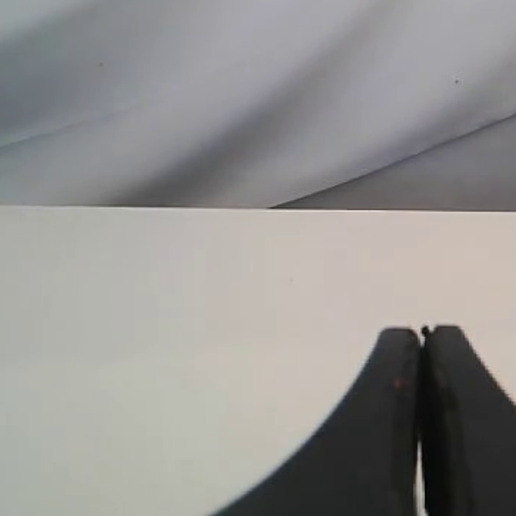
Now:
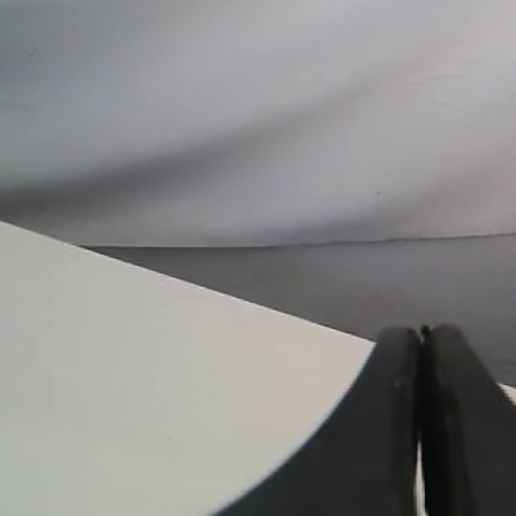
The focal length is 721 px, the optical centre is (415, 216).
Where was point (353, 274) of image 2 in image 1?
[462, 170]
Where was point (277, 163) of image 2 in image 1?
[352, 86]
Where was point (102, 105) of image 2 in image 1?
[178, 86]
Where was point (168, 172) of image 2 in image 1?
[258, 130]
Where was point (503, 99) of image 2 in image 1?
out of view
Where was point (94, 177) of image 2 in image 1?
[197, 157]
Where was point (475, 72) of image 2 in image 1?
out of view
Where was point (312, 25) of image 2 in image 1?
out of view
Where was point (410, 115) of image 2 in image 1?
out of view
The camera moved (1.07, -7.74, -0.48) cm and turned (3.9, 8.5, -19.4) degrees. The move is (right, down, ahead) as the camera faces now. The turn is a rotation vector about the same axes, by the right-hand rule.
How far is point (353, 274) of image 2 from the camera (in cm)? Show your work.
Same point in image 1: (462, 170)
Lens distortion: small
Without the rotation = (462, 170) rotated by (-3.9, -8.5, 19.4) degrees = (361, 219)
Shift in y = 219 - 274 = -55 px
Pixels from centre = 219 - 216 = 3 px
Depth = (focal length * move down - pixels from centre * move ahead) / shift = (721 * (-7.74) - 3 * (-0.48)) / (-55) = (-5580.54 - (-1.44)) / (-55) = -5579.1 / (-55) = 101.4 cm
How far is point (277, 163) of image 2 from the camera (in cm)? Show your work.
Same point in image 1: (352, 86)
Lens distortion: small
Without the rotation = (352, 86) rotated by (-3.9, -8.5, 19.4) degrees = (285, 102)
Shift in y = 102 - 163 = -61 px
Pixels from centre = 102 - 216 = -114 px
Depth = (focal length * move down - pixels from centre * move ahead) / shift = (721 * (-7.74) - (-114) * (-0.48)) / (-61) = (-5580.54 - 54.72) / (-61) = -5635.26 / (-61) = 92.4 cm
